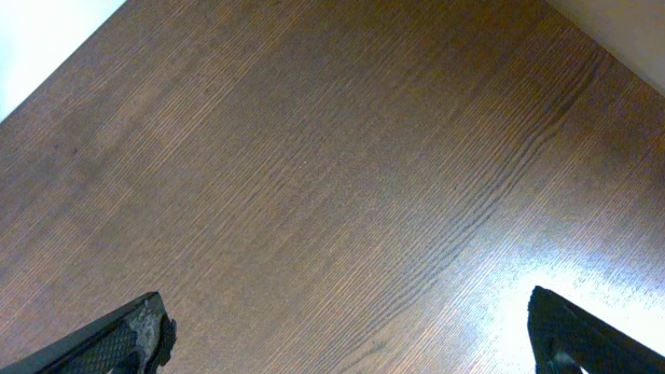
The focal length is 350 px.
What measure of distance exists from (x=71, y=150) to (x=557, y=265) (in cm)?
48.7

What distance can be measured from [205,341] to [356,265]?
156 millimetres

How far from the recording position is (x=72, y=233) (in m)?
0.332

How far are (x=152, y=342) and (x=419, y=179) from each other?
29.3 centimetres

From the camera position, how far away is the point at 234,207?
1.105 feet

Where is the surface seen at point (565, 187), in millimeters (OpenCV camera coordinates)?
(230, 0, 342)

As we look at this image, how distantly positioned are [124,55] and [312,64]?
0.191m

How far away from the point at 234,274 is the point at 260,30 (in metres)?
0.245

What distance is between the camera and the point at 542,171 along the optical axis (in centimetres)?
34.4

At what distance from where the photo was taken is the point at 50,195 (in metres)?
0.336

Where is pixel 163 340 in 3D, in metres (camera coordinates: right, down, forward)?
(-0.043, 0.039, 0.088)

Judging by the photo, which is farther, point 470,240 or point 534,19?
point 534,19

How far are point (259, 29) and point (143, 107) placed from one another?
140 mm

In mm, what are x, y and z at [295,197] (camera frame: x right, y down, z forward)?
(-35, 10, 339)

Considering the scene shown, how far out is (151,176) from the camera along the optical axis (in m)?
0.339

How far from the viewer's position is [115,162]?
34.0 cm

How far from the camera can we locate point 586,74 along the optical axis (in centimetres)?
35.6

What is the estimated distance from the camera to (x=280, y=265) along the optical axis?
0.331 m

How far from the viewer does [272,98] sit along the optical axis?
34.9cm

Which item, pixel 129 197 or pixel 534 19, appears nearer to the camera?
pixel 129 197
